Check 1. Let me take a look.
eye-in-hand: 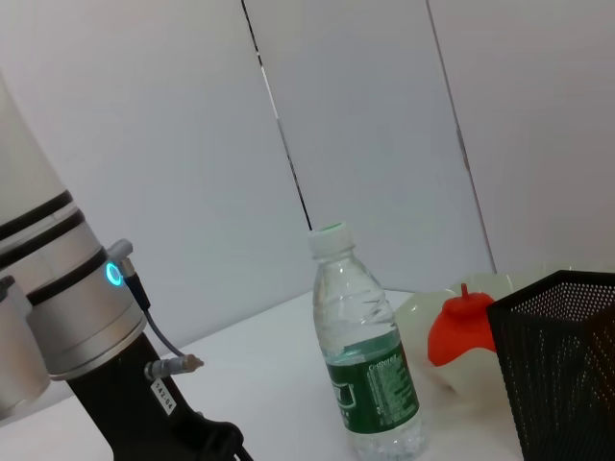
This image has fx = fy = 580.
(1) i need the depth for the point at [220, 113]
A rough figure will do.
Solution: 95cm.
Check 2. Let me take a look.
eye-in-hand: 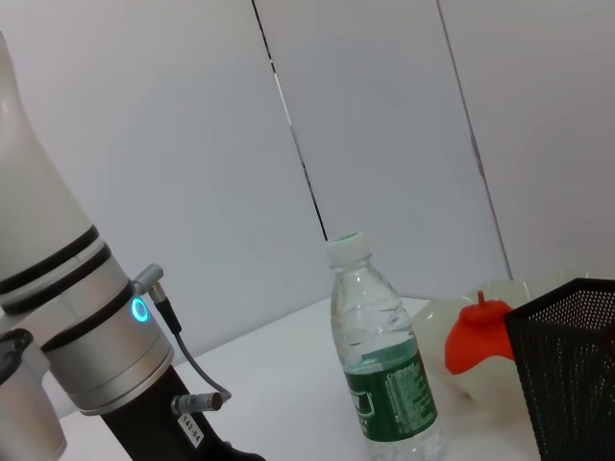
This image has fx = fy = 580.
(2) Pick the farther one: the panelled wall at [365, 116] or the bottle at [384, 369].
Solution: The panelled wall.
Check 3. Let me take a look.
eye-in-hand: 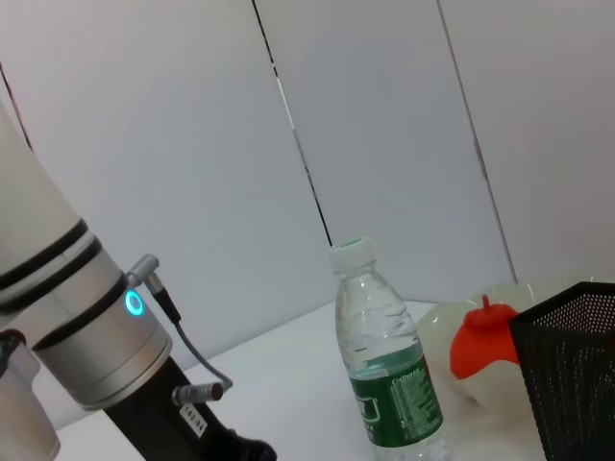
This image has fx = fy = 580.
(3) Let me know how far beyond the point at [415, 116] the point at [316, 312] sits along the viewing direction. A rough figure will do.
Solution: 25cm.
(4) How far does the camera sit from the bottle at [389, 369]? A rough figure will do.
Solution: 42cm.
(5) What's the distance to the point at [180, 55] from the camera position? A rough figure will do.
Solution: 92cm.
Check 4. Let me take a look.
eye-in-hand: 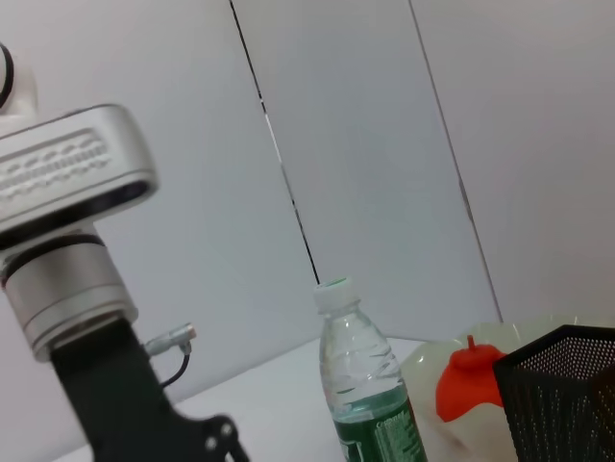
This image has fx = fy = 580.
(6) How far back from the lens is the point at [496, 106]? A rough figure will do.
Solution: 60cm.
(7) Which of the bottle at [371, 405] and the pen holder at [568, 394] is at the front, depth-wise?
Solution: The pen holder.
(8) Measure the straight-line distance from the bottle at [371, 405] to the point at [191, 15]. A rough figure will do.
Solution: 76cm.
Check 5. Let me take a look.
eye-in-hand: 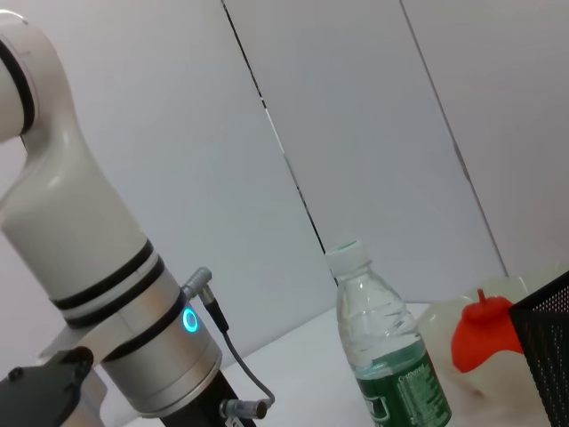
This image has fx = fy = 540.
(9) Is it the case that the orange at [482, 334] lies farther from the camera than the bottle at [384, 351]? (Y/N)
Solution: Y.
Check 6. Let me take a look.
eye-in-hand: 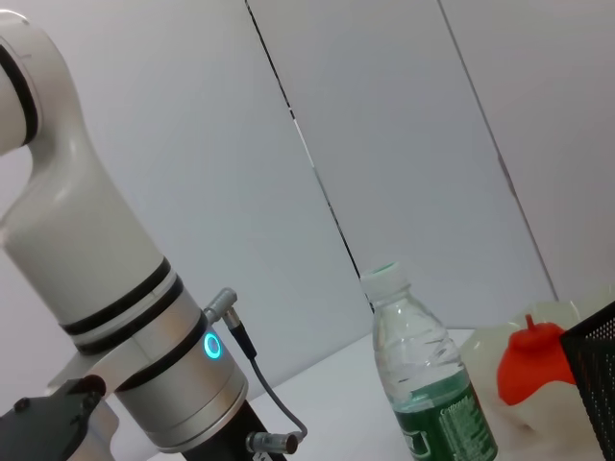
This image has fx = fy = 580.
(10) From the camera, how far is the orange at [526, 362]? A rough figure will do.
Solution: 48cm.
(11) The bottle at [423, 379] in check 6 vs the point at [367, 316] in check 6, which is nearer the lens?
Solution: The bottle at [423, 379] in check 6.
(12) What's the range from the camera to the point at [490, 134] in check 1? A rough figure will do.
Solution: 62cm.
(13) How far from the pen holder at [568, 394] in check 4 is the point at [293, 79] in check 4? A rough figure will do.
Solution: 69cm.
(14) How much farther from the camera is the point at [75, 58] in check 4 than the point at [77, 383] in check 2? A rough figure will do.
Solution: 56cm.
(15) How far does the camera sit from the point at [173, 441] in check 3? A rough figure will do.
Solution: 34cm.
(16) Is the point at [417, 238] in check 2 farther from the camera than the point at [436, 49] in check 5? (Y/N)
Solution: Y.
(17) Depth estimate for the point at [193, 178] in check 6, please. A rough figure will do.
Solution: 92cm.
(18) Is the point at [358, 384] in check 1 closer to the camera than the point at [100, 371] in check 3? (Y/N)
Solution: N.
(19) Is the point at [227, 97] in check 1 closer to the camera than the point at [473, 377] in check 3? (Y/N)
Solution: N.
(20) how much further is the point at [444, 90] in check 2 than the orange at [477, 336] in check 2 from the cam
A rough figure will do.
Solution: 17cm.
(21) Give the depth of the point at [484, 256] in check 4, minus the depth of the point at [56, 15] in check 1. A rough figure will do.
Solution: -16cm.
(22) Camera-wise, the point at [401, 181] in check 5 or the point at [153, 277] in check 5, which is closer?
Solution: The point at [153, 277] in check 5.
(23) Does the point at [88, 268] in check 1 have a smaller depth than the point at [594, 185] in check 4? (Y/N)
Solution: Y.
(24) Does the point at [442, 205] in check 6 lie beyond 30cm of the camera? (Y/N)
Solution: Y.
